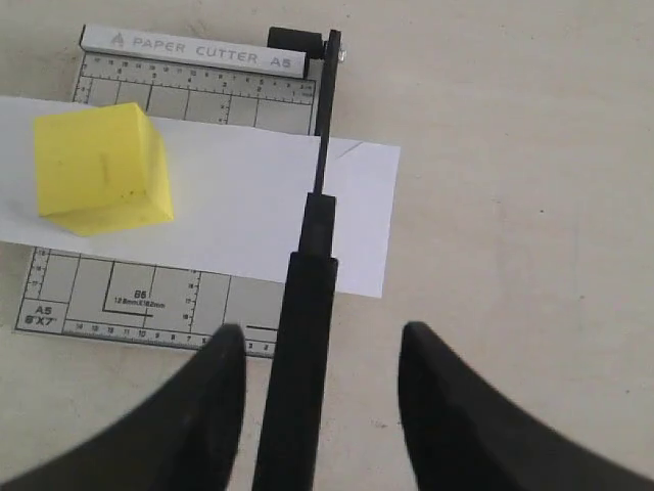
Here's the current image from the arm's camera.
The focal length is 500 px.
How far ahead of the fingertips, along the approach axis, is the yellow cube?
7.3 inches.
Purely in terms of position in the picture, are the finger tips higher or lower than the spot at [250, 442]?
Higher.
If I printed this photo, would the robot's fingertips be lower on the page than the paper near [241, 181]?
Yes.
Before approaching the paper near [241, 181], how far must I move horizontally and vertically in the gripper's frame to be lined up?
Left 2.2 inches; down 0.9 inches.
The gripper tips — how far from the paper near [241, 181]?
9.6 inches.
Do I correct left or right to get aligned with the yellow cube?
Left.
